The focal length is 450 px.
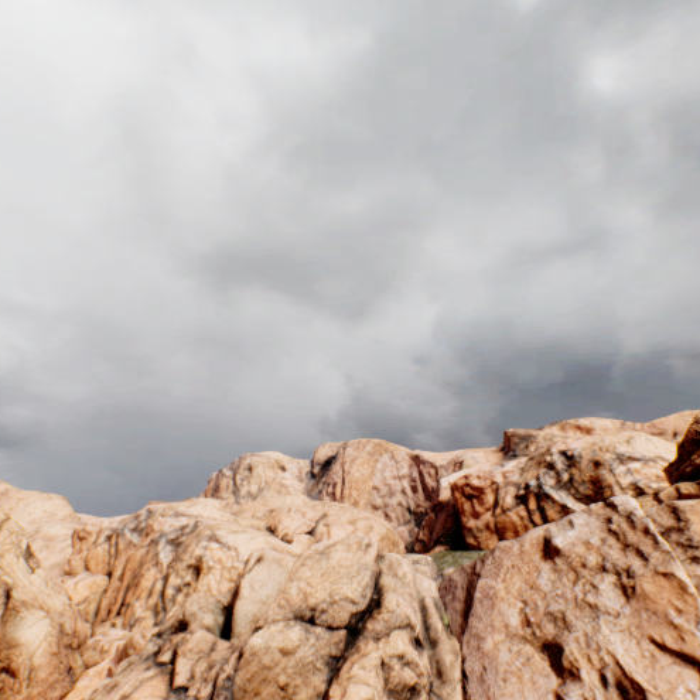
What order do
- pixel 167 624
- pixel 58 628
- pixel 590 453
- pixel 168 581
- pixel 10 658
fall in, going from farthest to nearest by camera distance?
pixel 590 453
pixel 168 581
pixel 58 628
pixel 10 658
pixel 167 624

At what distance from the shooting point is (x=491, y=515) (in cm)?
6295

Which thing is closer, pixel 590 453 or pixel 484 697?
pixel 484 697

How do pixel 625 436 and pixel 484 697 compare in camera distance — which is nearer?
pixel 484 697

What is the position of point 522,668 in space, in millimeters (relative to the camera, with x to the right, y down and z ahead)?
(3760, 6960, 9064)

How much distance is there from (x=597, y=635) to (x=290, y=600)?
6.76 meters

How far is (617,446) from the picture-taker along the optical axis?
5789 centimetres

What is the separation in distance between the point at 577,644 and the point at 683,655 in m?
1.85

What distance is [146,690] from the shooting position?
33.6ft

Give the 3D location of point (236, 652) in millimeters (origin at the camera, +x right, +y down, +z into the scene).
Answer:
(-2604, 7136, 10163)

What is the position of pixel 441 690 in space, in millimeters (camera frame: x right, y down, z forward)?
(2086, 7720, 9453)

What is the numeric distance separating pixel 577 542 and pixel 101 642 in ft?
148

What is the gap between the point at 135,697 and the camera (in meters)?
10.00

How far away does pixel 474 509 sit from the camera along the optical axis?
67118 mm

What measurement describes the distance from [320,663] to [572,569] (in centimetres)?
619

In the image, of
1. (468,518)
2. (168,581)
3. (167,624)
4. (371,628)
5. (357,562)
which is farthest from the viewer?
(468,518)

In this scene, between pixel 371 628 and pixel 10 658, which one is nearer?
pixel 371 628

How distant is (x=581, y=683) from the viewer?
26.9ft

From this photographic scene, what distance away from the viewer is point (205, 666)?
34.8 feet

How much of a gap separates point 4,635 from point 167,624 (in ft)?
85.6

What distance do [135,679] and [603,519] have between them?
477 inches

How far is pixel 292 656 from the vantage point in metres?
9.49

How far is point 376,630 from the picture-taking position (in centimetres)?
934
